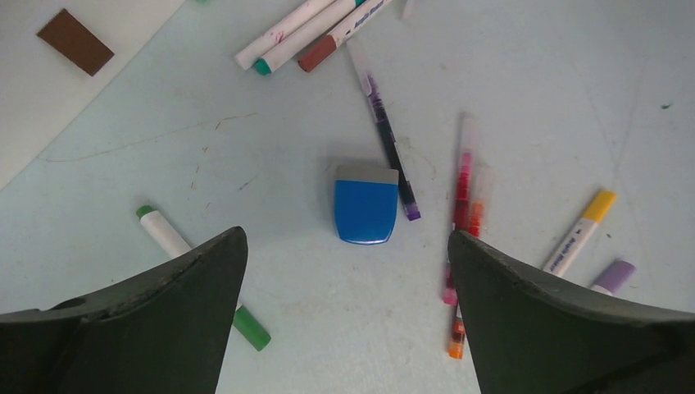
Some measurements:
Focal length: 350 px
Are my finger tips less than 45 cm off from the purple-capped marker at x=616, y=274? Yes
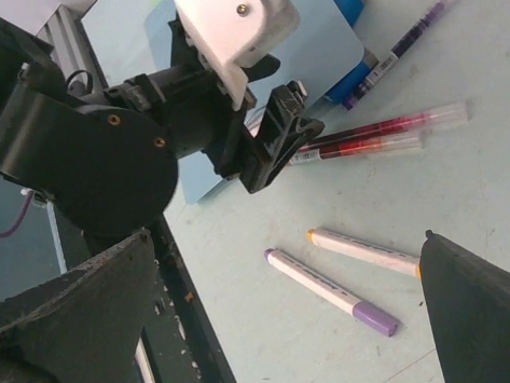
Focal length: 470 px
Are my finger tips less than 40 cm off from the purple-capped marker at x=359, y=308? Yes
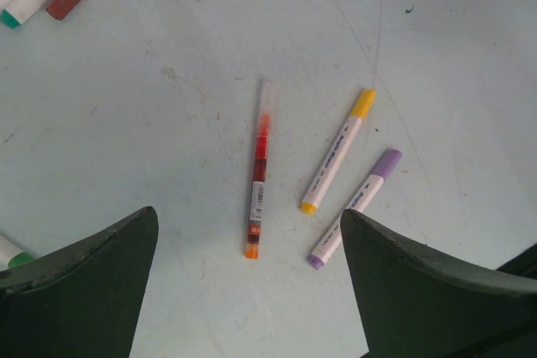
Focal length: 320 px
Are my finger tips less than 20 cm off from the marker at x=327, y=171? Yes
